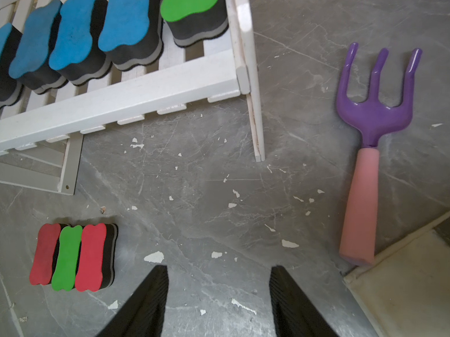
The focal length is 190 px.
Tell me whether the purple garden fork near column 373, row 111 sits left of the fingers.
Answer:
No.
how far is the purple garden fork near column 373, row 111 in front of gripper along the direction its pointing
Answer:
151 millimetres.
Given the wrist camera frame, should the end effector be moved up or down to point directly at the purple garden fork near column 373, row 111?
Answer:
Up.
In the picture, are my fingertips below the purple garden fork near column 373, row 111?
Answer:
Yes.
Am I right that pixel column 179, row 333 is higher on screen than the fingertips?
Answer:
No.
